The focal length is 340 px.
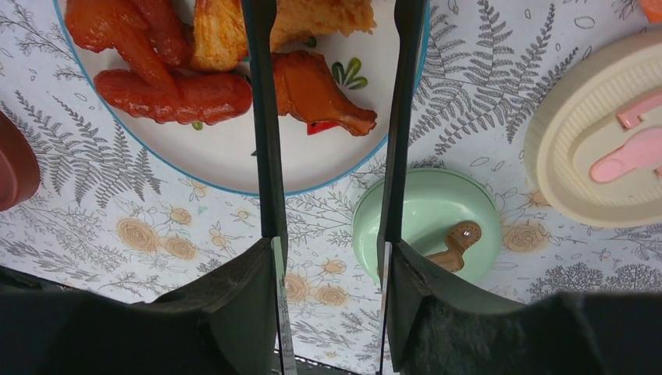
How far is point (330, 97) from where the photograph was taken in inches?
7.26

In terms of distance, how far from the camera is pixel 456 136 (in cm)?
21.9

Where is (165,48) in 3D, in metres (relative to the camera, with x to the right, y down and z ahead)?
(-0.089, -0.075, 0.177)

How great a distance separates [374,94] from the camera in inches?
7.87

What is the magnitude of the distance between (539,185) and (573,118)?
0.043 metres

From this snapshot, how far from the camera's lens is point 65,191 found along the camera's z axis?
0.291m

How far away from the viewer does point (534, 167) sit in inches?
8.09

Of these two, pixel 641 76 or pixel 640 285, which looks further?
pixel 640 285

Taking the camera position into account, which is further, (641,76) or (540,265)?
(540,265)

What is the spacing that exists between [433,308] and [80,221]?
1.161 ft

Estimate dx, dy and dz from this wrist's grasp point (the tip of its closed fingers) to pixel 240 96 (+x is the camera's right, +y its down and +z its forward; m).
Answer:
(-0.052, -0.072, 0.042)

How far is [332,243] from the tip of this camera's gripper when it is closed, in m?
0.135

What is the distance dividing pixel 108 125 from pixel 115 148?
20mm

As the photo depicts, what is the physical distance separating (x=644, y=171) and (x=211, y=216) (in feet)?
0.983

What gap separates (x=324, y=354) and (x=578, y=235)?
0.895ft

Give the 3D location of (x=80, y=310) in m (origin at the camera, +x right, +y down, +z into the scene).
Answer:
(-0.025, 0.012, 0.033)

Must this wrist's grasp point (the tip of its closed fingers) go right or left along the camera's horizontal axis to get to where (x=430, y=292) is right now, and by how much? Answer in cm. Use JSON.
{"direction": "right", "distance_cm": 2.2}

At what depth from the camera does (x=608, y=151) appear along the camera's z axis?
19.2 centimetres

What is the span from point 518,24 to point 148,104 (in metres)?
0.212

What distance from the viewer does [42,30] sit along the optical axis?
216mm

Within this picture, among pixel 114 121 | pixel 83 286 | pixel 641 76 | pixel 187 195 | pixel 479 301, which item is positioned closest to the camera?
pixel 479 301

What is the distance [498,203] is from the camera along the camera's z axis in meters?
0.241

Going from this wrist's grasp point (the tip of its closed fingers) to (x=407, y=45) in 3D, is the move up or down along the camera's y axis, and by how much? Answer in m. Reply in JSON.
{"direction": "up", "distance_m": 0.067}

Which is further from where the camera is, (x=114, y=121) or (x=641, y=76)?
(x=114, y=121)

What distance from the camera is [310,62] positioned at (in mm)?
175

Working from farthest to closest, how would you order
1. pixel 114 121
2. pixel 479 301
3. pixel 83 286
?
pixel 83 286, pixel 114 121, pixel 479 301

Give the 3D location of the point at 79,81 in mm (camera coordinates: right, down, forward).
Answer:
(-178, -77, 233)
